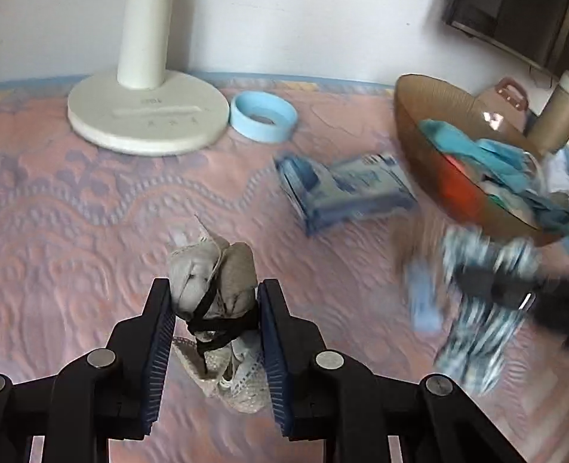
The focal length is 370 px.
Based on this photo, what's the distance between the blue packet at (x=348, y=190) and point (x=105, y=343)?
I get 19.2 centimeters.
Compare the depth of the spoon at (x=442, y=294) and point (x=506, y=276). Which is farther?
I can't spot any spoon.
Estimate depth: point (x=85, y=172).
It's about 24.3 centimeters away.
